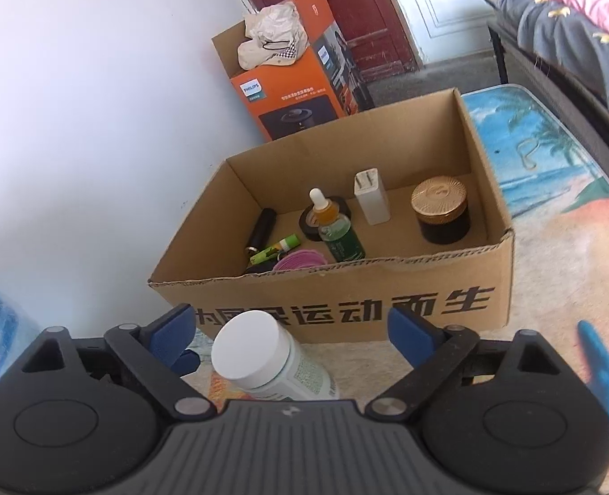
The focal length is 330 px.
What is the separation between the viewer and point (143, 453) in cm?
4.2

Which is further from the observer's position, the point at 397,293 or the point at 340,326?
the point at 340,326

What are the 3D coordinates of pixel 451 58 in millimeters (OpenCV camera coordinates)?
(897, -1120, 1630)

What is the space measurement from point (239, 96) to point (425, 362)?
1.629 m

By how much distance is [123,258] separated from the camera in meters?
0.900

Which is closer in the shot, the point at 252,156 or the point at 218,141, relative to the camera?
the point at 252,156

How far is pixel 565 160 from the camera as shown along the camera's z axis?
295mm

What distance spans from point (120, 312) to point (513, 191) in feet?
3.217

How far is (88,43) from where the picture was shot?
77.7 centimetres

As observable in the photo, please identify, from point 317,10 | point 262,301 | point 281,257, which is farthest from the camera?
point 317,10

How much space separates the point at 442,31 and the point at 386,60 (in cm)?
40.6

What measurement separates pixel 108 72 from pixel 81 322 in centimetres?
80.1

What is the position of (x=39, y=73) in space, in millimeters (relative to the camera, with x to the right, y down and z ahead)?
(-768, -499, 639)

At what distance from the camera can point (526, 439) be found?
1.65 inches

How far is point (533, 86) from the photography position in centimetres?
113.3

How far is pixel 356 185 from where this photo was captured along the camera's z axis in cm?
36.1

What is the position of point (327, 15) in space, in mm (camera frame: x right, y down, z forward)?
(115, -1044, 1241)

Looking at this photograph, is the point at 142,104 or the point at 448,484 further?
the point at 142,104

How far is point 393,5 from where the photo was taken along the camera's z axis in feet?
4.850

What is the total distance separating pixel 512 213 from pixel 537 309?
0.379 feet

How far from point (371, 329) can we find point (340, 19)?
1.972 m

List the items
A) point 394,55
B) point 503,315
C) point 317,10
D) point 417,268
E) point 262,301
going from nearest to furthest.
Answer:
point 417,268 → point 503,315 → point 262,301 → point 317,10 → point 394,55

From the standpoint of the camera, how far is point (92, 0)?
0.756m
